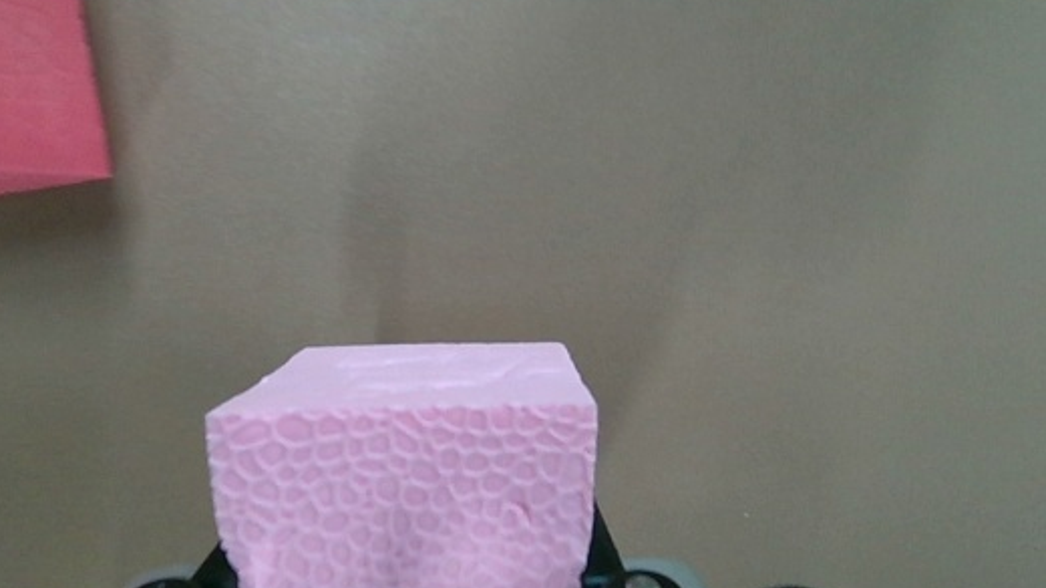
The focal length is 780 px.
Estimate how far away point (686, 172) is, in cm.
21.4
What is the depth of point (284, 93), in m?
0.21
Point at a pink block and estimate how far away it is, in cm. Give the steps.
Location: (401, 488)
Endpoints: (220, 527), (590, 527)
Size in pixels = 590 - 220 = 370 px
True size ≈ 5.6 cm
Distance from the camera = focal length * true size / size in pixels = 780 * 5.6 / 370 = 11.8 cm
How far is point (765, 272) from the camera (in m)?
0.22
